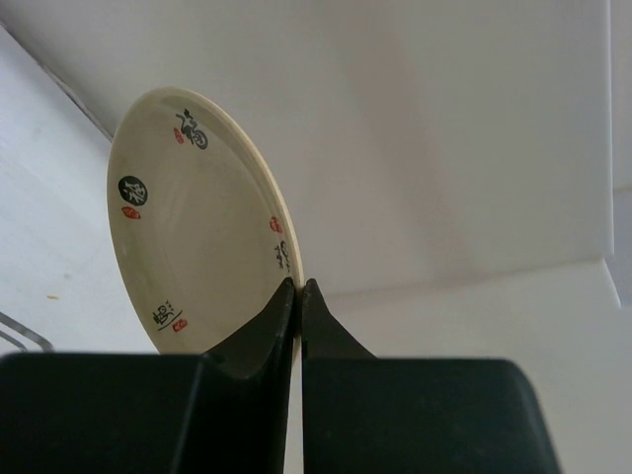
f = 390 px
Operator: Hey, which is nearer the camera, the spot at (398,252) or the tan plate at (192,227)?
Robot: The tan plate at (192,227), I think.
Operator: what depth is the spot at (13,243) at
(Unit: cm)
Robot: Looks like 38.7cm.
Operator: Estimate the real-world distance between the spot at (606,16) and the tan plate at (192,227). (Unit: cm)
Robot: Best guess: 38.6cm.
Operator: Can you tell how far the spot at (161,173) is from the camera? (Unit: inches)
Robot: 8.0in from the camera.
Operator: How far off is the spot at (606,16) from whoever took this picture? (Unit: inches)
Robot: Estimated at 12.9in.
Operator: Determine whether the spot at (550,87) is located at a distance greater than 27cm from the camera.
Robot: Yes
